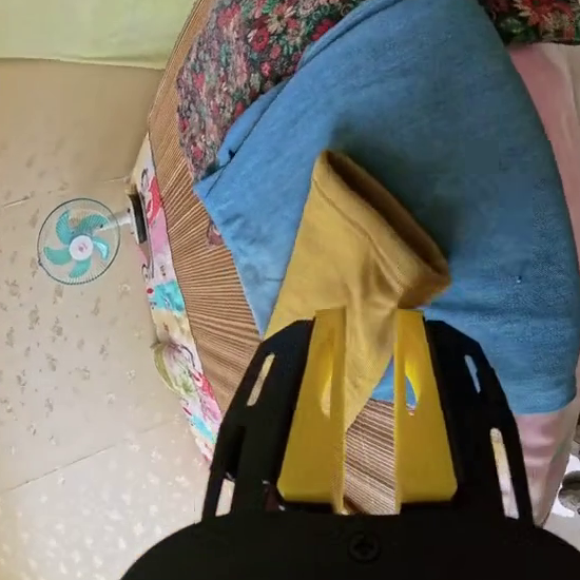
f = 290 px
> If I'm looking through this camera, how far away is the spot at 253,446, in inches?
around 2.7 in
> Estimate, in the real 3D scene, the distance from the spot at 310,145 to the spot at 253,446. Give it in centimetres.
around 19.9 cm
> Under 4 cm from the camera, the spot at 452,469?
no
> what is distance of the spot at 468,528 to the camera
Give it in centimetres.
around 3.5 cm
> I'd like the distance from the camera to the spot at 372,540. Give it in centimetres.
around 3.9 cm
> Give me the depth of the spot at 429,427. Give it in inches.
around 2.5 in
